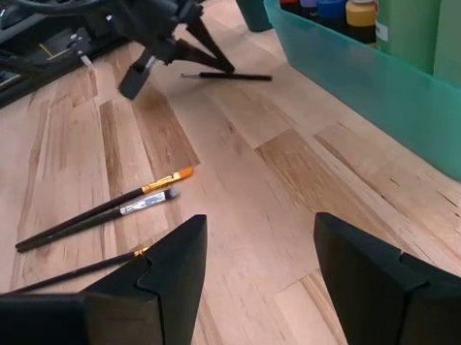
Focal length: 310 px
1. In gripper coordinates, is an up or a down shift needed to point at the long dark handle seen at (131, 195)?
In the tool frame, the vertical direction toward the long dark handle seen at (131, 195) is down.
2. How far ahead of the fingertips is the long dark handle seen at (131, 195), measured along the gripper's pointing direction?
15.5 centimeters in the pointing direction.
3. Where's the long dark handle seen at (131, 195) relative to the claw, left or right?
It's left for the long dark handle seen at (131, 195).
